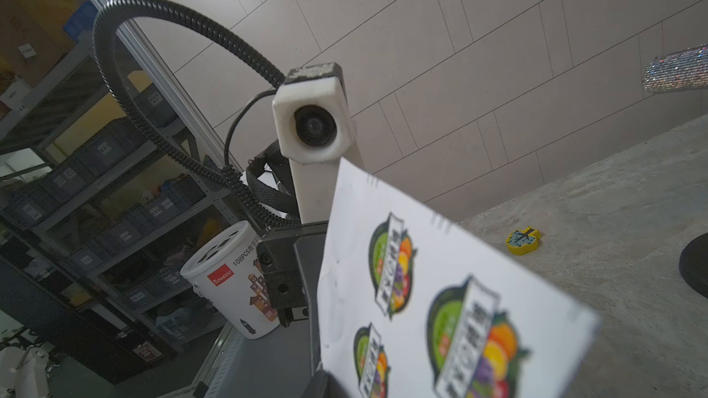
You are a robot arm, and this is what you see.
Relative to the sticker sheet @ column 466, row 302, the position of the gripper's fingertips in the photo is lower.
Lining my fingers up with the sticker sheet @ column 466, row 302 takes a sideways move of 0.6 in to the right.
